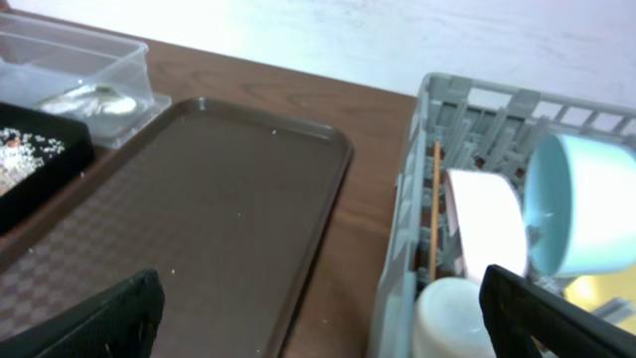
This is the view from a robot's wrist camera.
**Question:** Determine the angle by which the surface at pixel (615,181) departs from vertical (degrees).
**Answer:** 65

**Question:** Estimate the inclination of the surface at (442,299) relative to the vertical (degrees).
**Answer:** 84

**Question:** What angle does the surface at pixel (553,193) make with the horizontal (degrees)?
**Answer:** 73

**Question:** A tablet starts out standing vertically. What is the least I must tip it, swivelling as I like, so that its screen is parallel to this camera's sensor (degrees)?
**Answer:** 45

